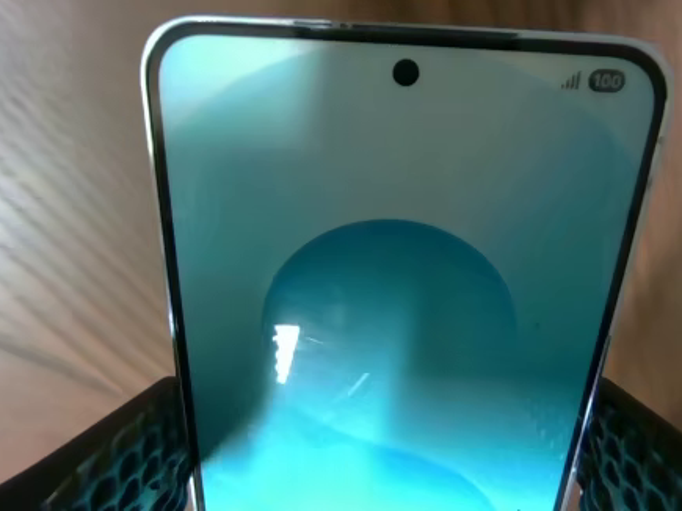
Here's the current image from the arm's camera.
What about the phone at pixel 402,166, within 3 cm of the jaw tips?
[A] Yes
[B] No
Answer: B
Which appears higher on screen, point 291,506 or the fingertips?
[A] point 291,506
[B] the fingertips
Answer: B
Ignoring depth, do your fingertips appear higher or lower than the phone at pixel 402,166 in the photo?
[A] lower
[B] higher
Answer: A
